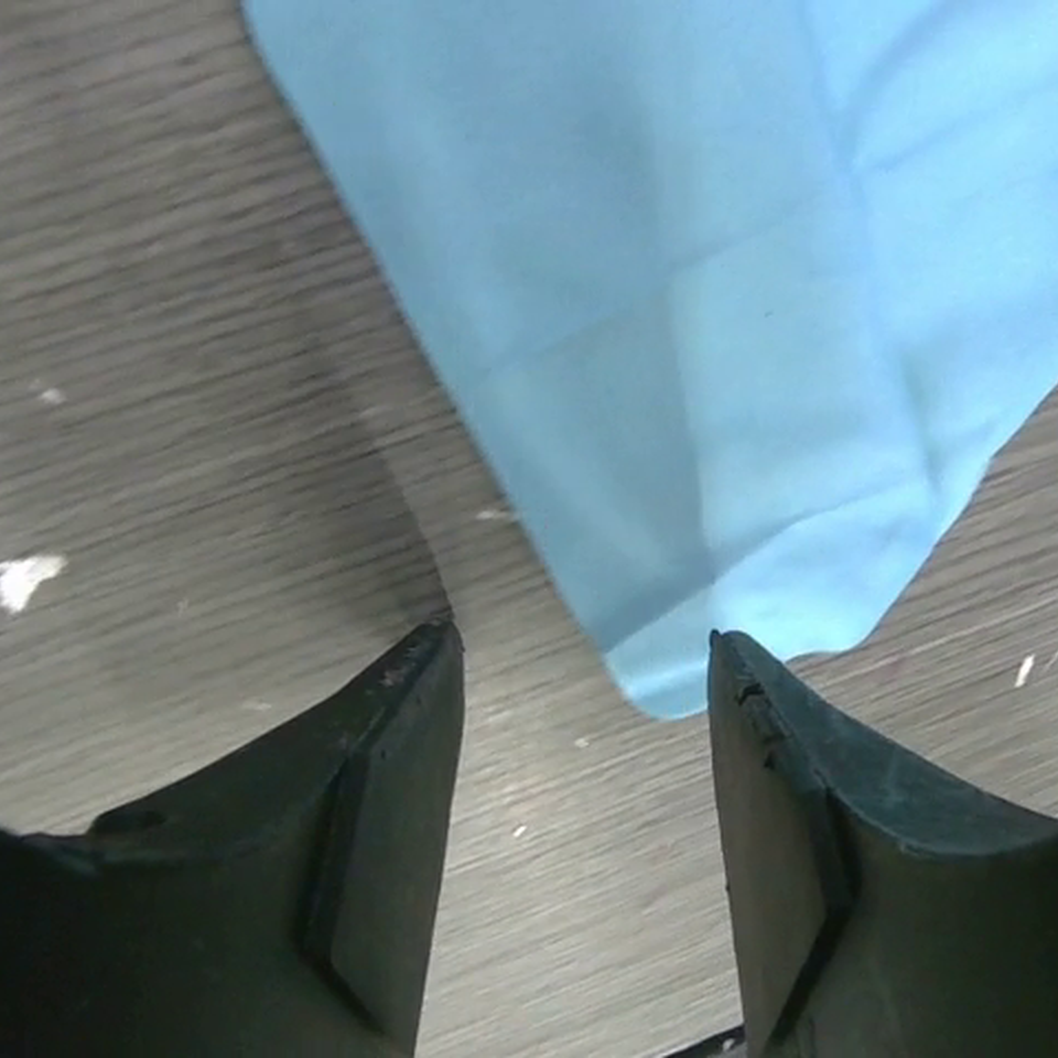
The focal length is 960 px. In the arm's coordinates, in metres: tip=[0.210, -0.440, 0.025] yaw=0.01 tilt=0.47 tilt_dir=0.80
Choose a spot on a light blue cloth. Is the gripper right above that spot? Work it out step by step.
Light blue cloth: pixel (770, 230)
Going straight down, the gripper lands at: (567, 623)
Error right in the picture ~ 0.030 m
Error up in the picture ~ 0.061 m
Picture right, in the arm's axes = (cos(yaw), sin(yaw)) = (cos(0.01), sin(0.01)) = (1.000, 0.010)
Picture up, in the arm's axes = (-sin(yaw), cos(yaw)) = (-0.010, 1.000)
Move = error right * picture right + error up * picture up = 0.030 * (1.000, 0.010) + 0.061 * (-0.010, 1.000) = (0.029, 0.061) m
Goal = tip + move = (0.210, -0.440) + (0.029, 0.061) = (0.239, -0.379) m
Length of the move = sqrt(0.029**2 + 0.061**2) = 0.068 m
Lined up (within 0.02 m)? 0.068 >= 0.02, so no
